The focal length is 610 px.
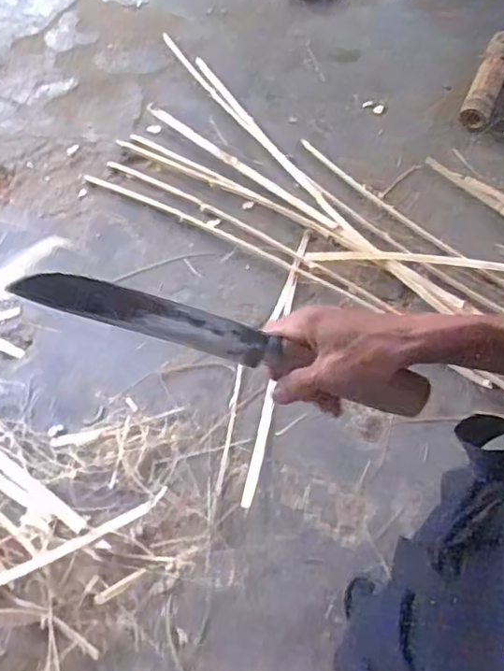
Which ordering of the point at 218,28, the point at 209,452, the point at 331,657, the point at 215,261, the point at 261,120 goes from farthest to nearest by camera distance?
the point at 218,28 → the point at 261,120 → the point at 215,261 → the point at 209,452 → the point at 331,657

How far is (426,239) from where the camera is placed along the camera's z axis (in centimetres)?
145.7

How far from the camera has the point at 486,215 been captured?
4.821 feet

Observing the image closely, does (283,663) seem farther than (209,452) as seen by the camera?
No

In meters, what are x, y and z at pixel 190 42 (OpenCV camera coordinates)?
(-0.194, -0.923, 1.870)

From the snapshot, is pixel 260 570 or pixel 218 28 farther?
pixel 218 28

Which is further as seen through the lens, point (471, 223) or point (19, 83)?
point (19, 83)

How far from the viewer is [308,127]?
65.80 inches

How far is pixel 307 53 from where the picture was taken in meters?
1.785

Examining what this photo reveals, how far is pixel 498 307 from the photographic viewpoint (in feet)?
4.507

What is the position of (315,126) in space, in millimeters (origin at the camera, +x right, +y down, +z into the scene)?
(180, -591, 1673)

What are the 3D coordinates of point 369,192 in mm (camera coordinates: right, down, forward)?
(310, -378, 1562)

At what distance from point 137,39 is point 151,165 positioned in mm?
518

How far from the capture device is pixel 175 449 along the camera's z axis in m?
1.349

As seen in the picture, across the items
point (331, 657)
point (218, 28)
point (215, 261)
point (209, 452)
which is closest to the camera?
point (331, 657)

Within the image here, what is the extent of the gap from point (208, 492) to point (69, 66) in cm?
136.0

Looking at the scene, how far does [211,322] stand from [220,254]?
1.116 meters

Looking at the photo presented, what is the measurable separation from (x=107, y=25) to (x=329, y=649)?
1833 mm

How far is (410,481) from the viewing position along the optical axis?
1.241m

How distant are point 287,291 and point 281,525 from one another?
1.723ft

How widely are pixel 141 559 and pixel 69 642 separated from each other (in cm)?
18.2

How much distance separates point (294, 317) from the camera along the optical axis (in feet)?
1.437

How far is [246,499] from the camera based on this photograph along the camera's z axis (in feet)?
4.255
